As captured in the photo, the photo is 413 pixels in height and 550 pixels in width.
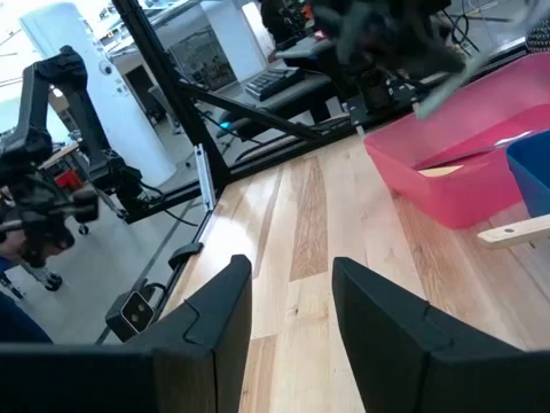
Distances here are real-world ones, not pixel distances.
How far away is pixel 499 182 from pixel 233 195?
1.649ft

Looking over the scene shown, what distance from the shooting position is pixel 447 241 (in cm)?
36.7

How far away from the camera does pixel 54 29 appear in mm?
3865

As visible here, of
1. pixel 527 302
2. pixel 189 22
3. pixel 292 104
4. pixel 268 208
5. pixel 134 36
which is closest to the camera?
pixel 527 302

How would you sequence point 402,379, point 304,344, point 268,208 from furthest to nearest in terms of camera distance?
1. point 268,208
2. point 304,344
3. point 402,379

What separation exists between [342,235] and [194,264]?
9.50 inches

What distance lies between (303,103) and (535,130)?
0.67 meters

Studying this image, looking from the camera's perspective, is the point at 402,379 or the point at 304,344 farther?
the point at 304,344

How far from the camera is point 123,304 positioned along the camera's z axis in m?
0.43

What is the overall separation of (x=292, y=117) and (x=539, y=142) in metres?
0.79

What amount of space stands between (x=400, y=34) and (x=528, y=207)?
8.29 inches

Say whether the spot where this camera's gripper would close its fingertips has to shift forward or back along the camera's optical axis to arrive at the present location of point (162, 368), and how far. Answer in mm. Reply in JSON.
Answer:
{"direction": "back", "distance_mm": 75}

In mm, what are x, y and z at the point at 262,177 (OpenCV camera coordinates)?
(-26, -61, 779)

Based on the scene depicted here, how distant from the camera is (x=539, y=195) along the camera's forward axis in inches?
11.19

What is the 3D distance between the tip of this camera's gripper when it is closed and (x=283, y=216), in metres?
0.47

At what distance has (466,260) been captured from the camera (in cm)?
33.4

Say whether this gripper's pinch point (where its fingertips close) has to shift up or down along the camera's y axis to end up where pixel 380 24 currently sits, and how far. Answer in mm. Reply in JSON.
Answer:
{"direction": "up", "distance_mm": 204}

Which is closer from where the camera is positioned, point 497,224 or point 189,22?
point 497,224

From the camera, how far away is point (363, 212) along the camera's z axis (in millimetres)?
482

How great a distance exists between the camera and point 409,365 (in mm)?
64

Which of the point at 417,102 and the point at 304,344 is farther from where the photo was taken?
the point at 417,102

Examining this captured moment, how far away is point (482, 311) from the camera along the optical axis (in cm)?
28.5

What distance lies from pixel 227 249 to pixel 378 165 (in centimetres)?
24.9

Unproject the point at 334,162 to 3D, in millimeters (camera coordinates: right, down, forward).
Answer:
(105, -79, 675)

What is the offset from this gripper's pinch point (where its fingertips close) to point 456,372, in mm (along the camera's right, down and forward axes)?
(19, 4, -57)

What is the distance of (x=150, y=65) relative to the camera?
72.6 cm

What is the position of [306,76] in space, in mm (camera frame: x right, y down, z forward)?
(95, -400, 1148)
